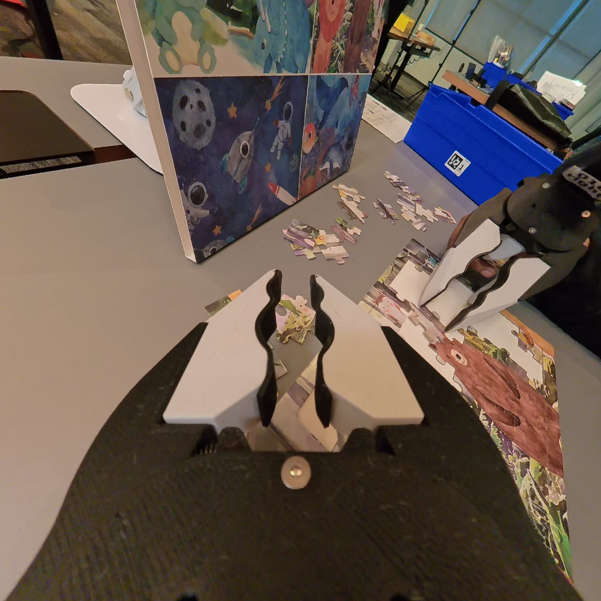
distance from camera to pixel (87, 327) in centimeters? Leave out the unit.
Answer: 14.8
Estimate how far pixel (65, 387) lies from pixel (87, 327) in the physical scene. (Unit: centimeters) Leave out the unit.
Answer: 3.4
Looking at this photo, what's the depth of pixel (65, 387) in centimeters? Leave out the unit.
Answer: 13.0
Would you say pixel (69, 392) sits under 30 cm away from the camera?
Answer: yes
